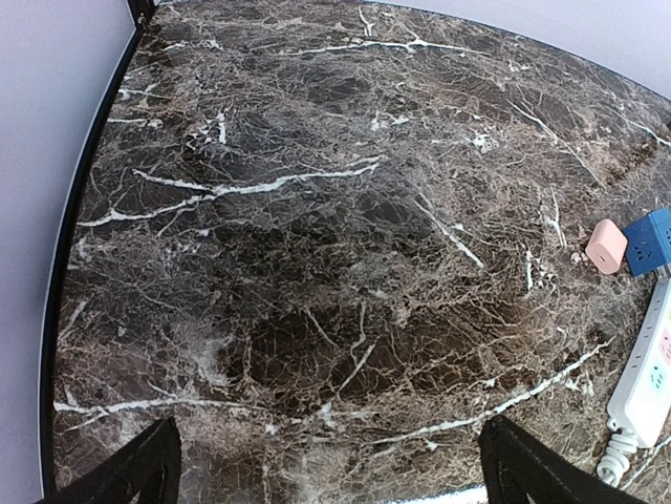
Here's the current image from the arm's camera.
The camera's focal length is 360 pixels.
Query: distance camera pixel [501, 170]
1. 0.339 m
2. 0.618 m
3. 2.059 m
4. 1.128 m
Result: 1. 0.339 m
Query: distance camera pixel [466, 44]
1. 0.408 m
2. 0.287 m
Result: 1. 0.408 m
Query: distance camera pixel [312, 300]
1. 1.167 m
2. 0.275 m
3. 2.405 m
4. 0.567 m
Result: 2. 0.275 m
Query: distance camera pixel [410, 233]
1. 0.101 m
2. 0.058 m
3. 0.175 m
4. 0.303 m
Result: 4. 0.303 m
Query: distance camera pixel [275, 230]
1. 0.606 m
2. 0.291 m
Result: 2. 0.291 m
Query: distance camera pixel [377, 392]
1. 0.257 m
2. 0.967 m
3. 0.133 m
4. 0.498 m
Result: 1. 0.257 m
